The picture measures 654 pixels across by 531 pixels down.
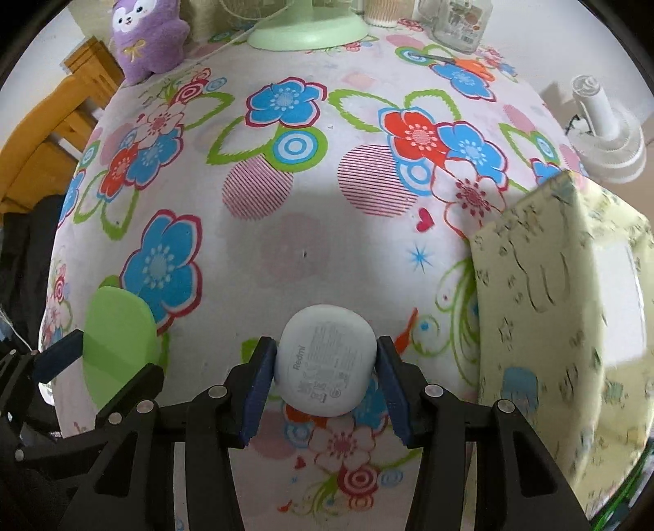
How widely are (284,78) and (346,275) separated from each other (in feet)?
0.72

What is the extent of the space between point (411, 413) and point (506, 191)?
198 millimetres

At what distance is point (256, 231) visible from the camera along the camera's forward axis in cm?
16.2

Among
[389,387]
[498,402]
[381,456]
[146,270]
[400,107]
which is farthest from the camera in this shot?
[400,107]

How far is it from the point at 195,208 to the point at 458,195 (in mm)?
198

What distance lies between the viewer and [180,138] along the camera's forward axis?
18.6 centimetres

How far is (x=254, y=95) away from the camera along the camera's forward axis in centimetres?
19.3

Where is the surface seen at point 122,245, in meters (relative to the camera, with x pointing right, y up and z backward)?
(-0.176, 0.030, -0.165)

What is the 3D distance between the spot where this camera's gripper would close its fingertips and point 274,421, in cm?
6.1

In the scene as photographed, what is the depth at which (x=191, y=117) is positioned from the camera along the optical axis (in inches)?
7.57

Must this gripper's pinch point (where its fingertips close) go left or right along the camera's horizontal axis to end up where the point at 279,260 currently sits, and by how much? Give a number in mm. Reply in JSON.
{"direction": "left", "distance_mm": 30}

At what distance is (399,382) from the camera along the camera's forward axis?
78 mm

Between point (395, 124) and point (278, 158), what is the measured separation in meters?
0.10

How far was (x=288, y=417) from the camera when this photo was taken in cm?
13.7

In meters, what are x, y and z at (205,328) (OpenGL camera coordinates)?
(-0.078, -0.032, -0.149)

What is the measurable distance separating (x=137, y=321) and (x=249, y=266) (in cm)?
8.0

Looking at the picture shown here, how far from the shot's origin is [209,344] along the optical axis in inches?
5.80

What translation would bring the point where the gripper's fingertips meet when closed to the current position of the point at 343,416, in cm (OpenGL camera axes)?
(1.0, -4.6, -0.7)

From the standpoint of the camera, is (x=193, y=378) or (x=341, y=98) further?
(x=341, y=98)

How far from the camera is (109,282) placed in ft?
0.52

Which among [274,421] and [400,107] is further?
[400,107]

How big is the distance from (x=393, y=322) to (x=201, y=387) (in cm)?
13.1

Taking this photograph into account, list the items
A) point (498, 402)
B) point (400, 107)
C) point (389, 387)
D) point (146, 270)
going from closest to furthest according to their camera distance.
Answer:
1. point (498, 402)
2. point (389, 387)
3. point (146, 270)
4. point (400, 107)

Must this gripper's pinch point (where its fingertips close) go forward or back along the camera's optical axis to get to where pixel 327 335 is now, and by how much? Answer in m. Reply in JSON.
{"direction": "back", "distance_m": 0.024}

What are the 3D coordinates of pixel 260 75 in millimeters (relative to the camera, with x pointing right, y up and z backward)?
(-71, 224, -202)

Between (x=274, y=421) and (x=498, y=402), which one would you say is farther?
(x=274, y=421)

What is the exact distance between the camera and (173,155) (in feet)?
0.60
